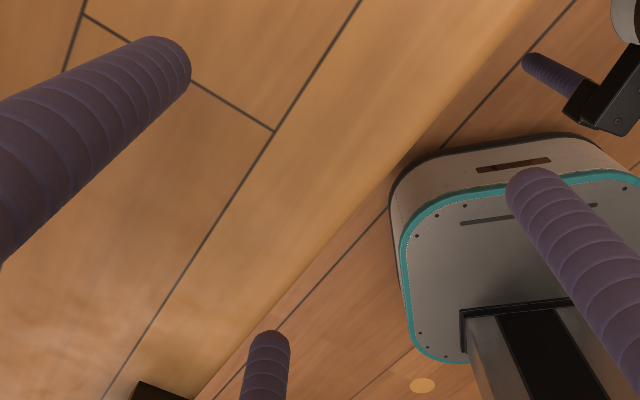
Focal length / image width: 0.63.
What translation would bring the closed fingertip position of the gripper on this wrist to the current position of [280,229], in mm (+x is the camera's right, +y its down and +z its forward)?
(-22, 12, 76)

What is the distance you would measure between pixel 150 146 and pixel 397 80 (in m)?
0.12

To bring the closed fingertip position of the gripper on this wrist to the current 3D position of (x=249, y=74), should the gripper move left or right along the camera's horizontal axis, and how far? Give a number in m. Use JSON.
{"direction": "left", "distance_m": 0.031}

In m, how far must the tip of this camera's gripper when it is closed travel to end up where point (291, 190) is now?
0.07

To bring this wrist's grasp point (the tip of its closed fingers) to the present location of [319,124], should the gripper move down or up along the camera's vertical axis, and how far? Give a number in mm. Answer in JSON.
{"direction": "up", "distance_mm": 38}

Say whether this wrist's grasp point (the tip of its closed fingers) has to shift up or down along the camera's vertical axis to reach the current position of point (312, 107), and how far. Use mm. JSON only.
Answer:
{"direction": "up", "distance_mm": 45}

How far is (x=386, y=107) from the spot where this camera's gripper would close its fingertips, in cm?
6.6

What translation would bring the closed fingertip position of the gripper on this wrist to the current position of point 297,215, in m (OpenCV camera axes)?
(-0.013, 0.004, 0.071)

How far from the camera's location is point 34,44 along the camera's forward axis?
0.560 feet

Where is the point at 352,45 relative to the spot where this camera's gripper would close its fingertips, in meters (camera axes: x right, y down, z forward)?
(0.012, -0.067, 0.026)

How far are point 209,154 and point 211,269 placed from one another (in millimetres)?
73

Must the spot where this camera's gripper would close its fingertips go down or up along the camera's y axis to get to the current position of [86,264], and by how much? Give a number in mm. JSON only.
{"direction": "down", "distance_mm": 33}

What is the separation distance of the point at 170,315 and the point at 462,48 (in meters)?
0.22

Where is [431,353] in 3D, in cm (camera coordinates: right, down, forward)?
(27.0, 37.2, 98.8)

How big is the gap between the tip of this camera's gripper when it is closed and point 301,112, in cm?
6.1

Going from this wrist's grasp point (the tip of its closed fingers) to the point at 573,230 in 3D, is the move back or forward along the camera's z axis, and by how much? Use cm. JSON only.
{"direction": "back", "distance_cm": 4.4}

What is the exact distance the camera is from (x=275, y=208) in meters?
0.21

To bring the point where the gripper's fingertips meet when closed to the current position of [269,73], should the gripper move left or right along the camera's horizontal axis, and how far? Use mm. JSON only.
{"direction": "left", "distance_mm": 23}

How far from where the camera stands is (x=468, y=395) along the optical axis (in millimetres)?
1494

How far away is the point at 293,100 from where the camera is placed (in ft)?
0.59
